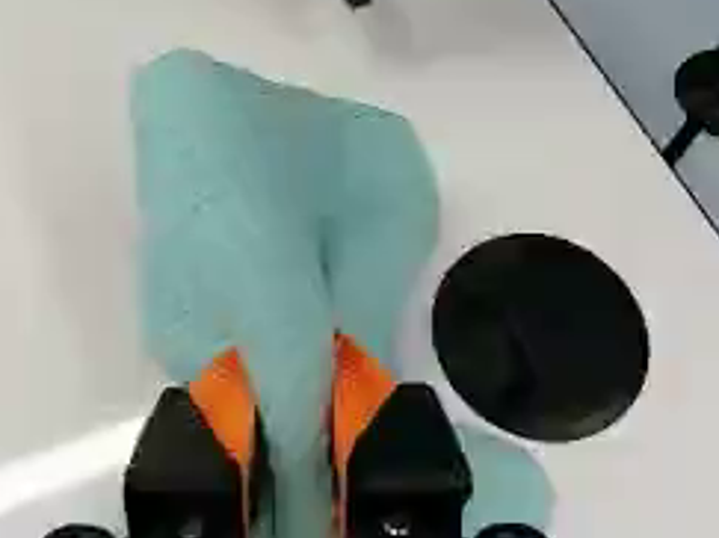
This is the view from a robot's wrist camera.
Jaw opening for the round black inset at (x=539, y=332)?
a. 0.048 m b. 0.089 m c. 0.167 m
b
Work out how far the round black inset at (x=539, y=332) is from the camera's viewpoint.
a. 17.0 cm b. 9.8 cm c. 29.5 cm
c
